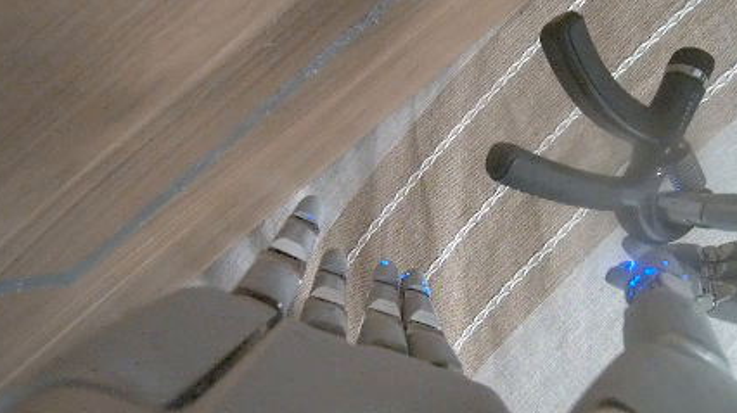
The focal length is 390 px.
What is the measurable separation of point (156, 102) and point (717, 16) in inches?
26.91

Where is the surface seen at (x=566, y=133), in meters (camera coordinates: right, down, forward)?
(0.290, -0.098, 0.542)

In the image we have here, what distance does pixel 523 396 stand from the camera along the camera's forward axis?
55.7 centimetres

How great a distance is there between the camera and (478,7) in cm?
46.3

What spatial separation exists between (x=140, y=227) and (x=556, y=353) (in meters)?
0.55

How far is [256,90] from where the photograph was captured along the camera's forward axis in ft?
1.07

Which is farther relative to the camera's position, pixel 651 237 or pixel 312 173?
pixel 312 173

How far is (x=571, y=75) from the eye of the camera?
0.19m

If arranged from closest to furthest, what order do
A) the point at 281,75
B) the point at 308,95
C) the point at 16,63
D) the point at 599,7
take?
the point at 16,63 → the point at 281,75 → the point at 308,95 → the point at 599,7

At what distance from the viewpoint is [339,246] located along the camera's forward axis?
614 millimetres

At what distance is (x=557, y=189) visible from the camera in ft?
0.64

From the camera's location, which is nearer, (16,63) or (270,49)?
(16,63)

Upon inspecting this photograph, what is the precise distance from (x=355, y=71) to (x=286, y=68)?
0.308 ft

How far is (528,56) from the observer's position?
1.825 ft

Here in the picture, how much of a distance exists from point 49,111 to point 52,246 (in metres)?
0.15

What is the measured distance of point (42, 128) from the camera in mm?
234

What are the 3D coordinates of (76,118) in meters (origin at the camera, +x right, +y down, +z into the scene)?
(-0.154, -0.042, 0.242)

